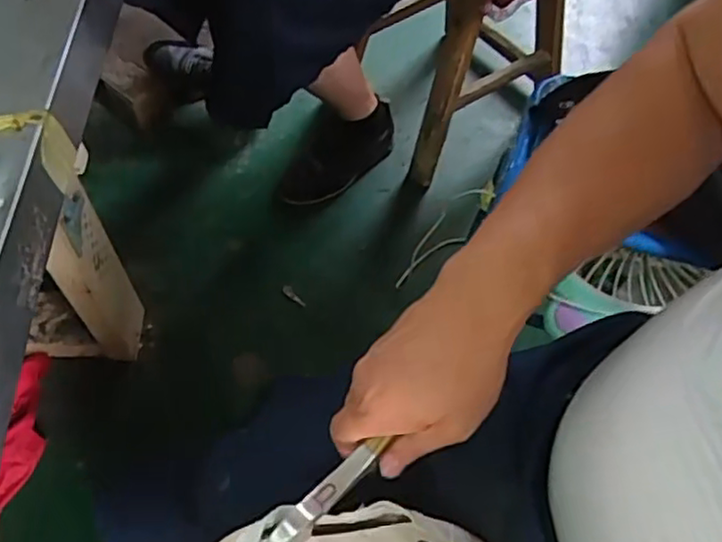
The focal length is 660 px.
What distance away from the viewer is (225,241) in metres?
1.21

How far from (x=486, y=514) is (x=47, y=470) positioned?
0.78 meters

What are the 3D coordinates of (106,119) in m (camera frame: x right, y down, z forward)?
(-0.538, -0.321, 1.325)

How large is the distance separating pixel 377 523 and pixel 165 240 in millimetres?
907

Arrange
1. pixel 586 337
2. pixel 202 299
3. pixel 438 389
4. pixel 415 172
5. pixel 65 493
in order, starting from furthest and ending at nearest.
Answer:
pixel 415 172
pixel 202 299
pixel 65 493
pixel 586 337
pixel 438 389

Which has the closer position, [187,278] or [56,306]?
[56,306]

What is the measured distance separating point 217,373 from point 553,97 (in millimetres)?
651

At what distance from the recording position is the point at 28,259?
0.41m

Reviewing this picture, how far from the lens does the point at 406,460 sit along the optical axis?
15.85 inches

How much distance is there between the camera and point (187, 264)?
1.19 meters

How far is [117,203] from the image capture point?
3.994ft

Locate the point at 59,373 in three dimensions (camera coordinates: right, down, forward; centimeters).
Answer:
(-49.0, 16.6, 101.8)

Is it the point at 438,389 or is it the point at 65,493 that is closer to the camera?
the point at 438,389

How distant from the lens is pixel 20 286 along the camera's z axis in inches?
15.94

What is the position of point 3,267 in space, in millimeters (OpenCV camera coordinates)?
(-226, -2, 390)

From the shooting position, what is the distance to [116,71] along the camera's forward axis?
1305 millimetres

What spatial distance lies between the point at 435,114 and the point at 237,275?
0.46 metres

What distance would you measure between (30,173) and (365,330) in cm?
74.6

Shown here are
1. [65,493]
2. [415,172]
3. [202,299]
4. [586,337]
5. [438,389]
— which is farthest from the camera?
[415,172]

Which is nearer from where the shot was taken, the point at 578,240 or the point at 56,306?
the point at 578,240

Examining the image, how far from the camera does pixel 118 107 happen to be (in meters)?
1.33

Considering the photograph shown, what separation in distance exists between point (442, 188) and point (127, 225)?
2.012 ft

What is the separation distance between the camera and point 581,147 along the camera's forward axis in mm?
409
